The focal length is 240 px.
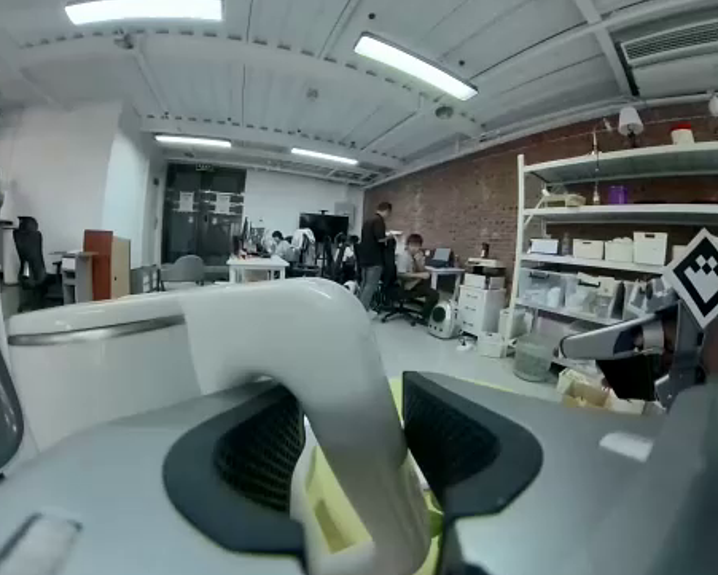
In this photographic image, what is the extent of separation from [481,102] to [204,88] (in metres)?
3.44

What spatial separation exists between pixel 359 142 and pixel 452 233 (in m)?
2.30

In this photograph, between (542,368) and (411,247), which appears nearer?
(542,368)

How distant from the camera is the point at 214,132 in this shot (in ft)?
9.93

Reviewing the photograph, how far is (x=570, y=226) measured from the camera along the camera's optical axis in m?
1.96

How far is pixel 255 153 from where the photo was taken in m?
3.89

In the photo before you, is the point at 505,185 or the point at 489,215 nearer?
the point at 505,185

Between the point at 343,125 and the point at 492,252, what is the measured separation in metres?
2.89

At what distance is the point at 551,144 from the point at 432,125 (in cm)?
165.8

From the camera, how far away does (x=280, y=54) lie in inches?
63.82

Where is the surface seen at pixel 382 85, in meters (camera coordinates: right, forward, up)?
(0.286, 2.126, 2.227)

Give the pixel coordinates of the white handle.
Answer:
(316, 384)

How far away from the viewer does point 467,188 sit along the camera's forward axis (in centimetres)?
322.2

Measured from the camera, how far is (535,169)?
5.930ft

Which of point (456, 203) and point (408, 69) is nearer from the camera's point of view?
point (408, 69)

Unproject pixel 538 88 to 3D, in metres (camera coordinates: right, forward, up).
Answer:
(1.982, 1.732, 2.082)

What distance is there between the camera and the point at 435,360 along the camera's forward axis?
2136 millimetres

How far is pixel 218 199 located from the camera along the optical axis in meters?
4.30
